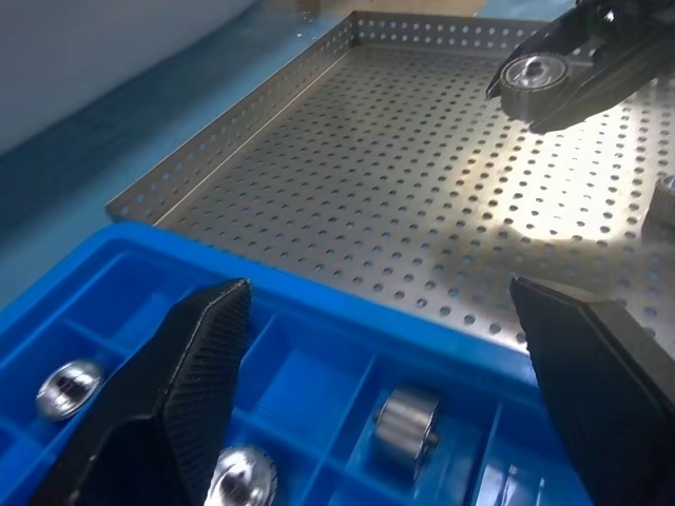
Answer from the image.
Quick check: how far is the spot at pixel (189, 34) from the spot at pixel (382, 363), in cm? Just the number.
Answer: 61.7
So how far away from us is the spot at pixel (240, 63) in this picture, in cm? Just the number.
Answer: 54.9
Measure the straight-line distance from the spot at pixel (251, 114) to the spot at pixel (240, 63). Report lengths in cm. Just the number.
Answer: 17.8
